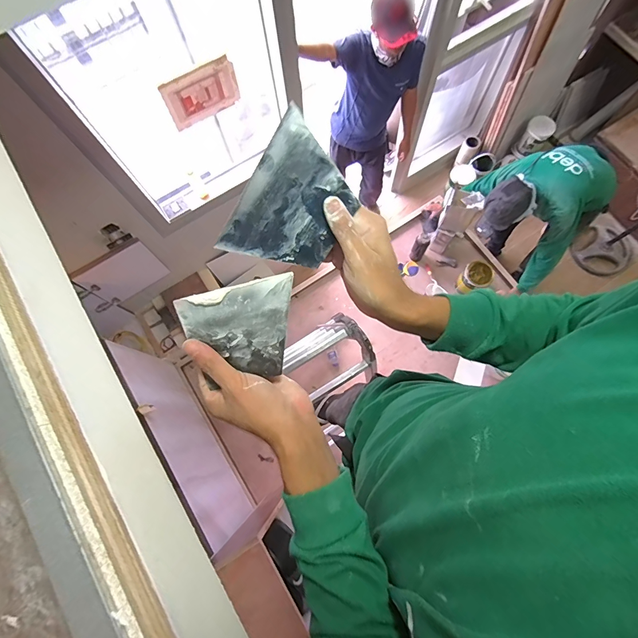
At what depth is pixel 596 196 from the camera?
1619 millimetres

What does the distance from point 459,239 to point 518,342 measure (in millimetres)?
1948

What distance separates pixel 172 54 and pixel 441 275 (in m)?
1.748

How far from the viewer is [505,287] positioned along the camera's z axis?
2.092 m

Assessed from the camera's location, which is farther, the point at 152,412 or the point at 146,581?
the point at 152,412

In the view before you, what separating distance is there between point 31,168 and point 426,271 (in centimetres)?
184.4

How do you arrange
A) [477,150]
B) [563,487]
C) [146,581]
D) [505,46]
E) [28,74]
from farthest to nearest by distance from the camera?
[477,150] → [505,46] → [28,74] → [146,581] → [563,487]

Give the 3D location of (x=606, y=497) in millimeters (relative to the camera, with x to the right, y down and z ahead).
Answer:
(140, 87, 179)

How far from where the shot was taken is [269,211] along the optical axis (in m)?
0.352

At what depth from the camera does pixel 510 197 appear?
1493 millimetres

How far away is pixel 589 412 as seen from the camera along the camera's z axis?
0.673 feet

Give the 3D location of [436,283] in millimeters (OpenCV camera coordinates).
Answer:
(638, -191, 1988)

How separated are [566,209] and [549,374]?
5.259 ft

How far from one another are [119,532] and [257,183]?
291 mm

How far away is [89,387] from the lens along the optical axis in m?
0.282

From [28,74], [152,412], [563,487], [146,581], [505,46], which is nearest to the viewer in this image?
[563,487]

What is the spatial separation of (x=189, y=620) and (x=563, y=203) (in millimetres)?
1781

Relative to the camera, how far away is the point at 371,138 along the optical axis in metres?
1.908

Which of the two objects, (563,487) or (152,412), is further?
(152,412)

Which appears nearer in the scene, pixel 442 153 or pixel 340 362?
pixel 340 362

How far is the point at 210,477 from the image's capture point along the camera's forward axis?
1.496 metres

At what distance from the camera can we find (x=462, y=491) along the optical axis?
0.848ft

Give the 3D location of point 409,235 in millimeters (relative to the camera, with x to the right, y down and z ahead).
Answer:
(544, -503, 2213)
